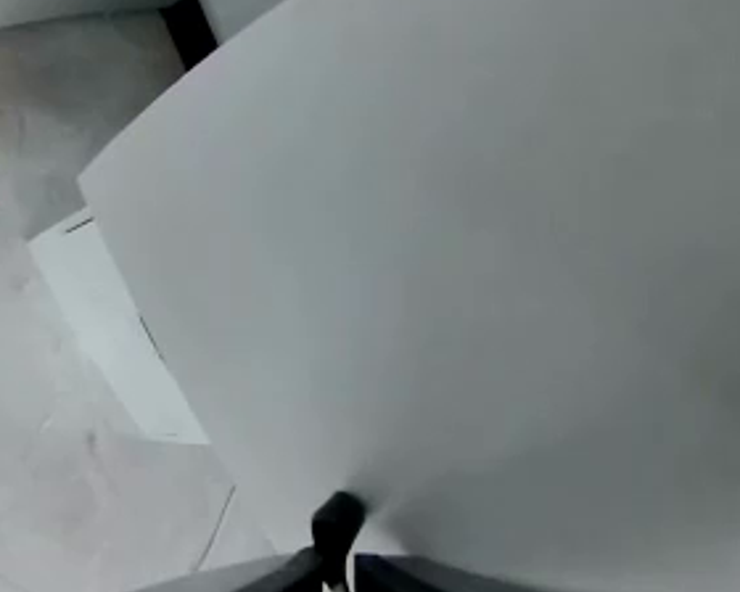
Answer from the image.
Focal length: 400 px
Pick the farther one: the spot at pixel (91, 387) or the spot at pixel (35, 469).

The spot at pixel (91, 387).

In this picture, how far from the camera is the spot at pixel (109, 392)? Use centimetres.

47.4 cm.

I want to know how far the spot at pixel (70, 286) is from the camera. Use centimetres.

40.2 cm.

